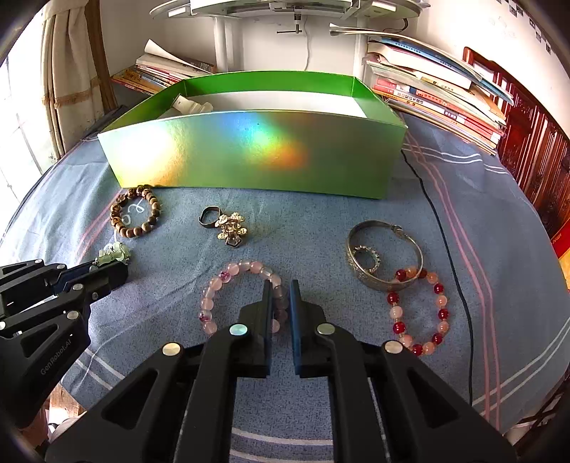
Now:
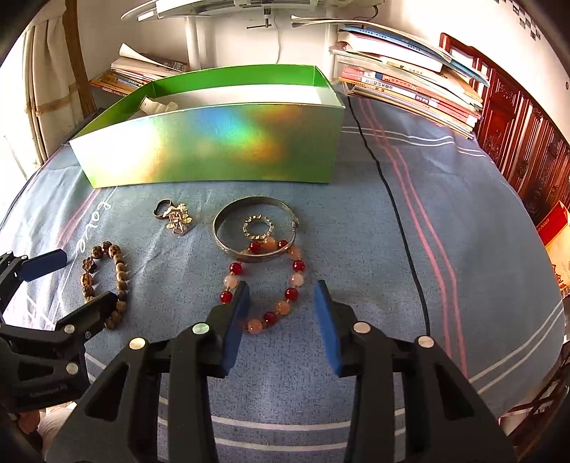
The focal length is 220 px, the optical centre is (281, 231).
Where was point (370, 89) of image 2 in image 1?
[401, 102]
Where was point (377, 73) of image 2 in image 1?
[410, 87]
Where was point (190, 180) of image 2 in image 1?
[238, 187]
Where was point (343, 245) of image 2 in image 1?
[401, 263]
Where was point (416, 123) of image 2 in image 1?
[447, 139]
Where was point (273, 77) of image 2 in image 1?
[310, 84]
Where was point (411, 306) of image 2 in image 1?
[458, 320]
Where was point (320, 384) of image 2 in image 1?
hidden
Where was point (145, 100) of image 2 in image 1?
[179, 98]
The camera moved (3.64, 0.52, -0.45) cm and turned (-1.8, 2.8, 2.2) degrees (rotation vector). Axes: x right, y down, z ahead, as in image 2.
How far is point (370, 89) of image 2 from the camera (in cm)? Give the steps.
In image 1: (401, 102)
Lens distortion: too large to triangulate
Estimated depth ≈ 32.9 cm
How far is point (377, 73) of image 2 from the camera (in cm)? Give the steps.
In image 1: (410, 87)
Lens distortion: too large to triangulate
Estimated depth ≈ 27.0 cm
